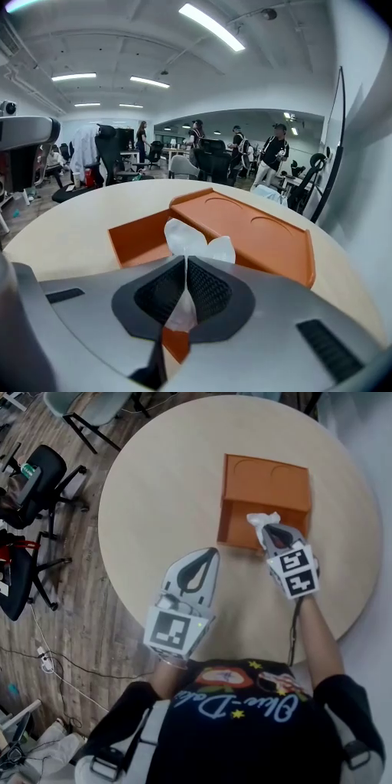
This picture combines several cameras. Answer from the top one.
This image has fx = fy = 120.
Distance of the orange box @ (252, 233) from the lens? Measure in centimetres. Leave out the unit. 17.4
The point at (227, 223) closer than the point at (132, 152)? Yes.
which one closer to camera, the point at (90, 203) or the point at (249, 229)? point at (249, 229)
